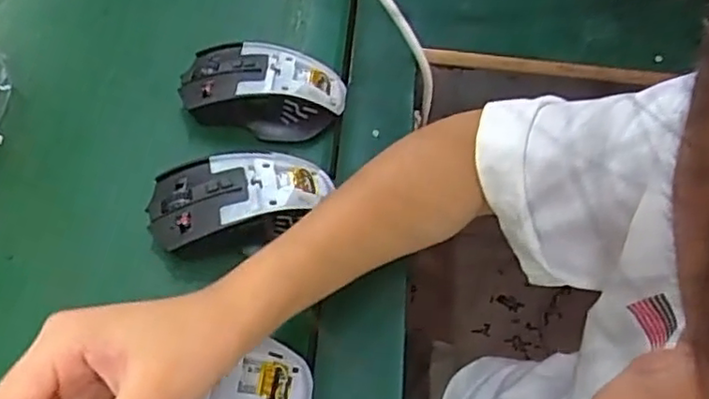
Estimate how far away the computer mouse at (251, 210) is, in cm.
41.2
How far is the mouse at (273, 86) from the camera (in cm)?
46.2
